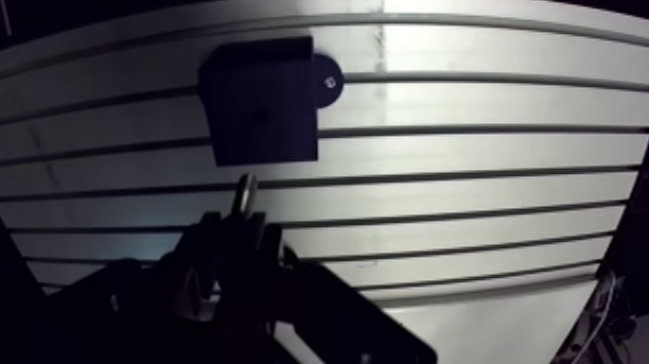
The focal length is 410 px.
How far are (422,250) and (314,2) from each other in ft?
0.931

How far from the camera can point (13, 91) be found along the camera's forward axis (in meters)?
0.312

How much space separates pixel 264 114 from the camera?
0.874ft

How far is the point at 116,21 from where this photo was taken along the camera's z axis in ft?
0.946

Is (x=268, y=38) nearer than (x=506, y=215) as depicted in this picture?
Yes

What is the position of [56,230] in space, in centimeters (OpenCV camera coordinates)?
(-32.4, 5.8, 41.3)

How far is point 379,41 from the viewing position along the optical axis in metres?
0.310

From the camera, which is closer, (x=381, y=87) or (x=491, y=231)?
(x=381, y=87)

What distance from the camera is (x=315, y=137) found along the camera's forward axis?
0.907 ft

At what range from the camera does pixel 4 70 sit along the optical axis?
304mm

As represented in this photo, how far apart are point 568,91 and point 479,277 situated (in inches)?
9.74

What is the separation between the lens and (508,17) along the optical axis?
29.6 centimetres

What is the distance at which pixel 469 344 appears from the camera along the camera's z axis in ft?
1.723

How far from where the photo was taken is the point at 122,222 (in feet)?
1.325

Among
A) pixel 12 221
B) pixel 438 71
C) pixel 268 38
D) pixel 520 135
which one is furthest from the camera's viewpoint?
pixel 12 221

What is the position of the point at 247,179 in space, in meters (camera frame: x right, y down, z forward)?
(-0.038, -0.001, 0.200)

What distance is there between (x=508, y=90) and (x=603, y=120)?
0.127 m

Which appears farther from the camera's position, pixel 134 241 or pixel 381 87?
pixel 134 241

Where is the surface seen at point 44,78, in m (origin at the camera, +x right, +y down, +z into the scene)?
(-0.265, -0.100, 0.309)

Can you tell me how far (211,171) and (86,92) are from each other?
0.143 meters

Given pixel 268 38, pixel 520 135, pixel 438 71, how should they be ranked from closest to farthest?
pixel 268 38
pixel 438 71
pixel 520 135

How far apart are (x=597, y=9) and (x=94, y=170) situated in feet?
1.680

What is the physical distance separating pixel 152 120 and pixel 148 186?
0.073m
